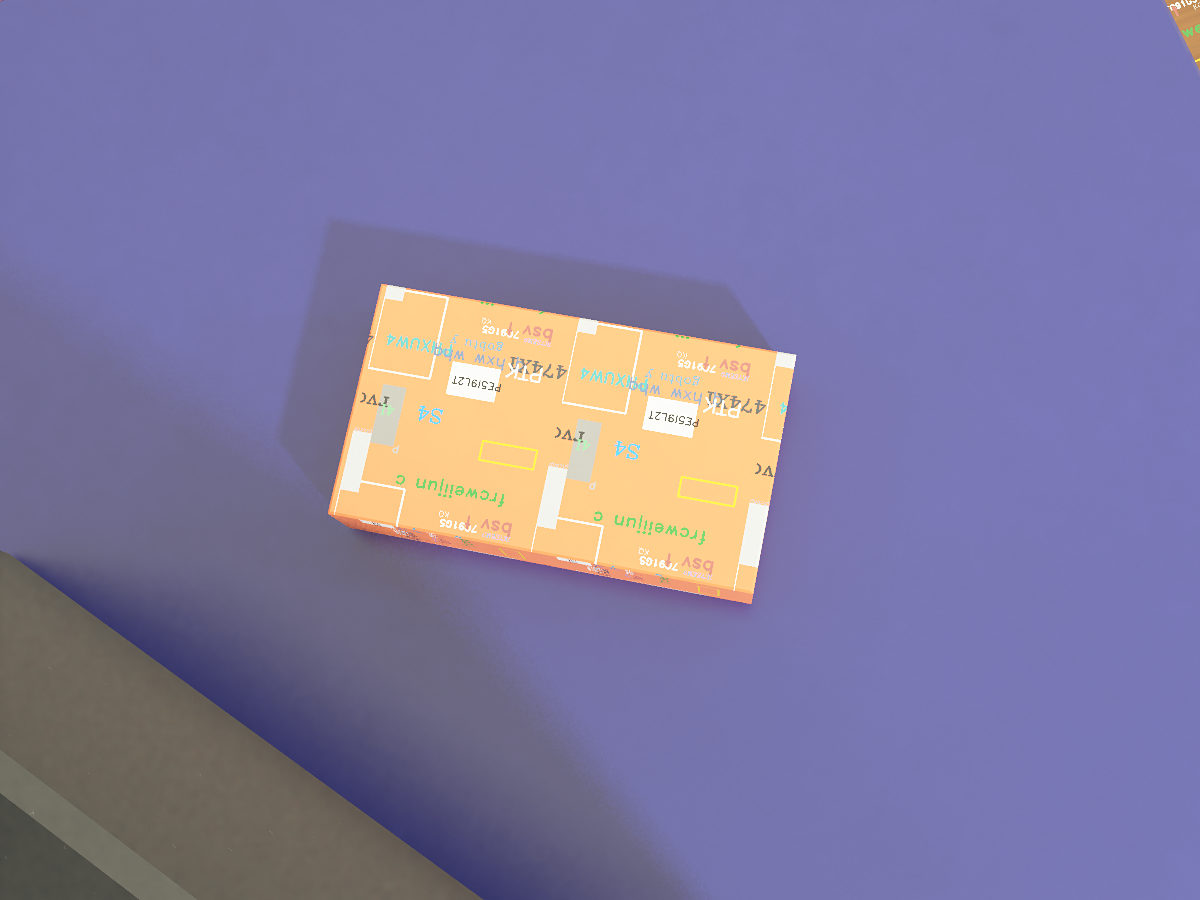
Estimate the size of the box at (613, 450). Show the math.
Real span: about 14.1 cm
Endpoints: (353, 403), (773, 479)
Apparent span = sqrt((773 - 353)^2 + (479 - 403)^2) = 427 px
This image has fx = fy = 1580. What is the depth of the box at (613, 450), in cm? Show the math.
Depth = focal length * real span / apparent span = 1580 * 14.1 / 427 = 52.2 cm
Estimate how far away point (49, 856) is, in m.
0.527
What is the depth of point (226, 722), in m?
0.516
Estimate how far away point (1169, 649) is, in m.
0.517
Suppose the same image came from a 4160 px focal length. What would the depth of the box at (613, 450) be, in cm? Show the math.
Depth = focal length * real span / apparent span = 4160 * 14.1 / 427 = 137.4 cm
